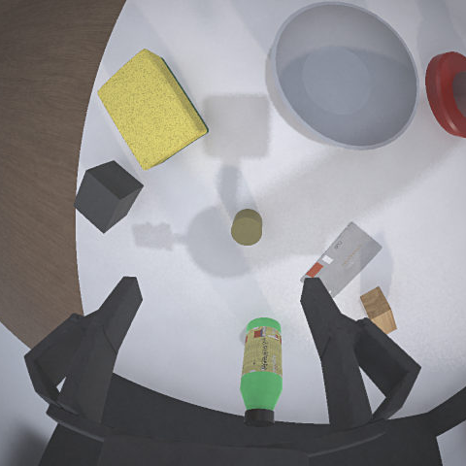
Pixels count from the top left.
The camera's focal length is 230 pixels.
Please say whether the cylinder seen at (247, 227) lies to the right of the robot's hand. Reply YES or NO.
YES

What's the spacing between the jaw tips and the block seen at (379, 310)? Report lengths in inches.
The fingertips are 7.6 in from the block seen at (379, 310).

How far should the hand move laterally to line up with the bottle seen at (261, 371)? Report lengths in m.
About 0.037 m to the right.

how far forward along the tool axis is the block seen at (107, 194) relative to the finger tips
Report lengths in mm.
60 mm.

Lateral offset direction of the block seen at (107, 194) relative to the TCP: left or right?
Left!

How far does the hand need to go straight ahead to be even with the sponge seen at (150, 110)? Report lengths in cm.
Something like 5.9 cm.

